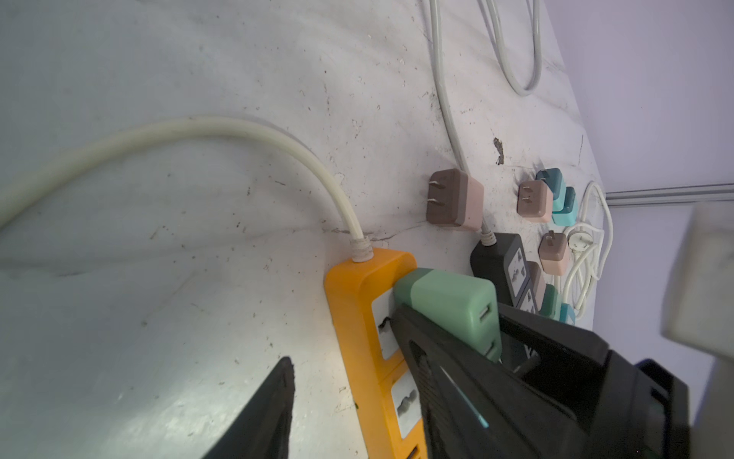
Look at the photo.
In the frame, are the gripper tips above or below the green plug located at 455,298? Below
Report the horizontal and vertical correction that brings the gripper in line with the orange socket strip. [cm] left: 0.0 / up: 0.4
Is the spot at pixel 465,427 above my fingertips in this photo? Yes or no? No
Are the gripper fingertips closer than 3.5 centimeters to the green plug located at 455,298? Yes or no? No
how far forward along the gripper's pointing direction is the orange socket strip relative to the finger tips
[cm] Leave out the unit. 4.4
